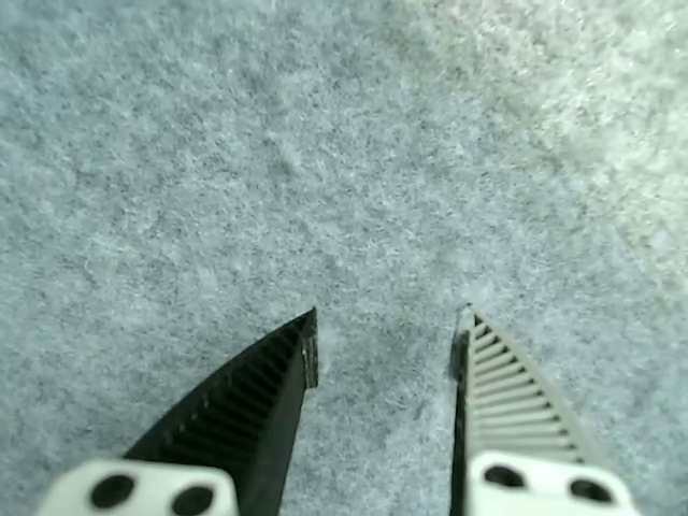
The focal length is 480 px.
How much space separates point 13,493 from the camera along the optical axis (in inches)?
6.68

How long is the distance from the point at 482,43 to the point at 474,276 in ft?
0.209

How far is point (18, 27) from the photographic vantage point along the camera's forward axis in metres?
0.118

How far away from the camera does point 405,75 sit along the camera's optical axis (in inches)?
4.90

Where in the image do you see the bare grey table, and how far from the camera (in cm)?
[324, 141], 13.0 cm

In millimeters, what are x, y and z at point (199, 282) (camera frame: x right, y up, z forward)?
(-43, -7, 144)

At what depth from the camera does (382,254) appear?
0.142m

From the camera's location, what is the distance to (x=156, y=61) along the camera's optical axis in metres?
0.122

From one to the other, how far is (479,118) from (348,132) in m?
0.035

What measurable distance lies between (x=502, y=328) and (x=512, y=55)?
3.09 inches

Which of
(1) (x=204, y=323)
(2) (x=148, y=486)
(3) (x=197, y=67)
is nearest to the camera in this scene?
(2) (x=148, y=486)

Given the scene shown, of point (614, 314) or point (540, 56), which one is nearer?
point (540, 56)

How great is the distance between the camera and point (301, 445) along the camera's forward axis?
0.169m

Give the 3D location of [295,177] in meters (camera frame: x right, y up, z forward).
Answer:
(-0.014, 0.022, 0.133)

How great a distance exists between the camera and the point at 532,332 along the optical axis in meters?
0.153

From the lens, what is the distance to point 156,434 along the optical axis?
0.085m

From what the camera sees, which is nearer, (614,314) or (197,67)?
(197,67)

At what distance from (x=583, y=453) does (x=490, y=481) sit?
17mm
